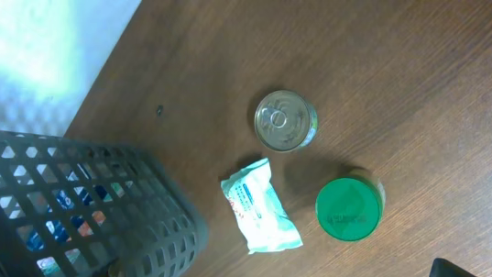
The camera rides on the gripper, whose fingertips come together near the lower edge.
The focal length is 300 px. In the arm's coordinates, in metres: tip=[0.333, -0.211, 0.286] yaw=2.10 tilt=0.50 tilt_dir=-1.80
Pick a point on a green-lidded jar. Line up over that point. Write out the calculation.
Green-lidded jar: pixel (350, 203)
Going straight down, the gripper lands at: (361, 181)
Offset right in the image ~ -0.010 m
Offset up in the image ~ -0.022 m
Image right, in the arm's axes = (cos(yaw), sin(yaw)) = (cos(2.10), sin(2.10)) = (-0.505, 0.863)
Image up, in the arm's axes = (-sin(yaw), cos(yaw)) = (-0.863, -0.505)
Move = offset right * image right + offset up * image up = -0.010 * (-0.505, 0.863) + (-0.022) * (-0.863, -0.505) = (0.024, 0.002) m
Target = tip + move = (0.333, -0.211) + (0.024, 0.002) = (0.357, -0.209) m
Distance to move = sqrt(0.024**2 + 0.002**2) = 0.024 m
Lined up before moving (within 0.02 m)? 0.024 >= 0.02, so no
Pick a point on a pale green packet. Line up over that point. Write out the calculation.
Pale green packet: pixel (267, 226)
Going straight down, the gripper lands at: (361, 181)
Offset right in the image ~ -0.120 m
Offset up in the image ~ -0.071 m
Image right, in the arm's axes = (cos(yaw), sin(yaw)) = (cos(2.10), sin(2.10)) = (-0.505, 0.863)
Image up, in the arm's axes = (-sin(yaw), cos(yaw)) = (-0.863, -0.505)
Move = offset right * image right + offset up * image up = -0.120 * (-0.505, 0.863) + (-0.071) * (-0.863, -0.505) = (0.122, -0.068) m
Target = tip + move = (0.333, -0.211) + (0.122, -0.068) = (0.455, -0.279) m
Distance to move = sqrt(0.122**2 + (-0.068)**2) = 0.140 m
Lined up before moving (within 0.02 m)? 0.140 >= 0.02, so no
